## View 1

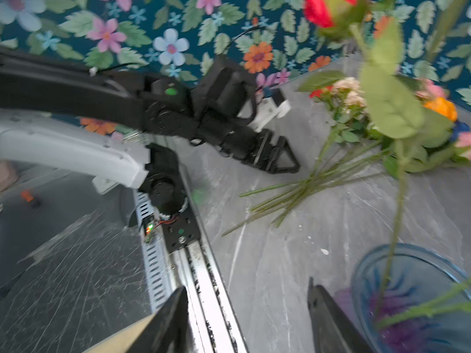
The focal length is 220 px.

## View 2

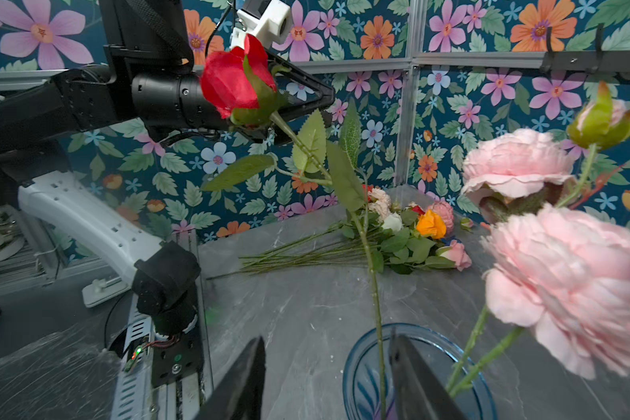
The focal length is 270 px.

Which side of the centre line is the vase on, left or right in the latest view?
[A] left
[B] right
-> B
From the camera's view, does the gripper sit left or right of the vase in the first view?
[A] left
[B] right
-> A
